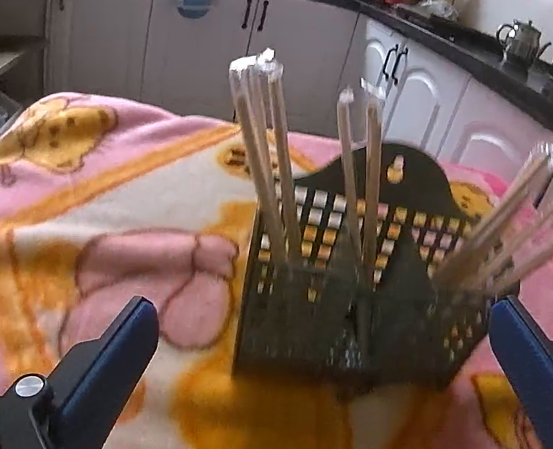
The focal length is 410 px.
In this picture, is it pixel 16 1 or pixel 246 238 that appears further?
pixel 16 1

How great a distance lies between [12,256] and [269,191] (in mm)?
248

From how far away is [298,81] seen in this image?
1626 millimetres

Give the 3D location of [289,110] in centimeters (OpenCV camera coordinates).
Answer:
(5.0, -48.6, 171.0)

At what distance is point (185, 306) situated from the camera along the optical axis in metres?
0.318

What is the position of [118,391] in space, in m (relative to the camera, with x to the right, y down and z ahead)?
(-0.039, 0.040, 0.087)

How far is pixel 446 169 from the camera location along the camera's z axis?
0.646m

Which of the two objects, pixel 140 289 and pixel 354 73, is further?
pixel 354 73

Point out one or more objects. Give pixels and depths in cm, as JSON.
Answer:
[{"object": "pink blanket", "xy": [56, 232], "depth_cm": 33.2}, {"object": "dark perforated utensil caddy", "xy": [388, 220], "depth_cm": 28.7}]

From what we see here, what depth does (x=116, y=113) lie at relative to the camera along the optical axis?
525 millimetres

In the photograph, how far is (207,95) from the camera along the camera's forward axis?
5.305 ft

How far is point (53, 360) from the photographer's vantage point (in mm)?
247

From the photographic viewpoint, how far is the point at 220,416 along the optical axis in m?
0.247

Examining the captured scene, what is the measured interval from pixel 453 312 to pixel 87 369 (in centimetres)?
22.7

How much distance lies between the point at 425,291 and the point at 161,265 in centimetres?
21.8

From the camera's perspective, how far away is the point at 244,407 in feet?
0.840

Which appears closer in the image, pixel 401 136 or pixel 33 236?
pixel 33 236

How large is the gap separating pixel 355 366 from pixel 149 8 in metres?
1.514
